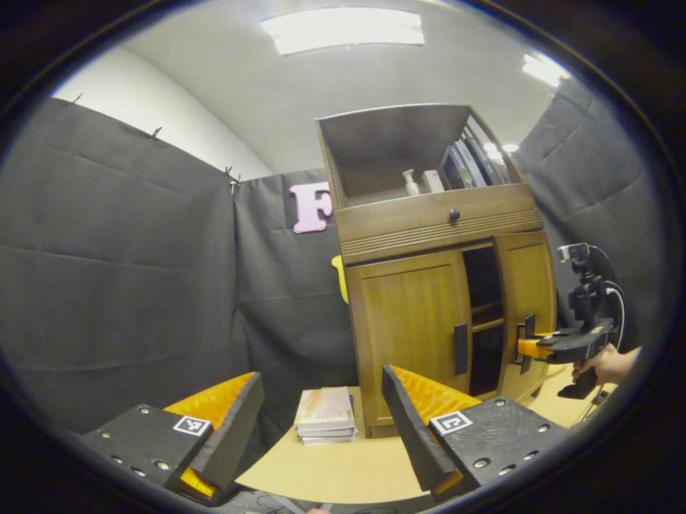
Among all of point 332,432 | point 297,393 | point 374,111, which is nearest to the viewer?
point 332,432

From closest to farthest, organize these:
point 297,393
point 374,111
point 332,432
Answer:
point 332,432 < point 374,111 < point 297,393

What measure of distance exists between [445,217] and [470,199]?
0.336ft

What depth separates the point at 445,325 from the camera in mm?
474

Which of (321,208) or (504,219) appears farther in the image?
(321,208)

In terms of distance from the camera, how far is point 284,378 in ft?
3.008

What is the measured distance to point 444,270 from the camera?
49.7 cm

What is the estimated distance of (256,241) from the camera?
1.042 metres

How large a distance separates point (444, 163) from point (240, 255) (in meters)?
1.026

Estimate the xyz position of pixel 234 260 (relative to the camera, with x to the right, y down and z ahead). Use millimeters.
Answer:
(-520, 16, 1012)

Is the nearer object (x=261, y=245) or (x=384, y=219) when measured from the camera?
(x=384, y=219)

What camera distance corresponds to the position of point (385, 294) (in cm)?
51.1

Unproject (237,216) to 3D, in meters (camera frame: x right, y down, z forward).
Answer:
(-0.533, -0.239, 1.061)

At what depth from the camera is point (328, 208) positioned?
1091 mm

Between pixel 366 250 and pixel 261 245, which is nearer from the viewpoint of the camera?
pixel 366 250

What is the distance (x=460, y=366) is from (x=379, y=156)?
898 mm

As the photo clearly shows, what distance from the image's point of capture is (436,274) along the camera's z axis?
1.636 feet

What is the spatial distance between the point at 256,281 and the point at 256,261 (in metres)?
0.108

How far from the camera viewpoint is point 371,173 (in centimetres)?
93.0

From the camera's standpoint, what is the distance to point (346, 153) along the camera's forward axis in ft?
2.853

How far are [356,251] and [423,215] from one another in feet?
0.636

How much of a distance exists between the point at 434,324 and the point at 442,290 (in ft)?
0.300

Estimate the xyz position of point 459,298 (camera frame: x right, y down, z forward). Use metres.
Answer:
(0.275, 0.106, 0.481)
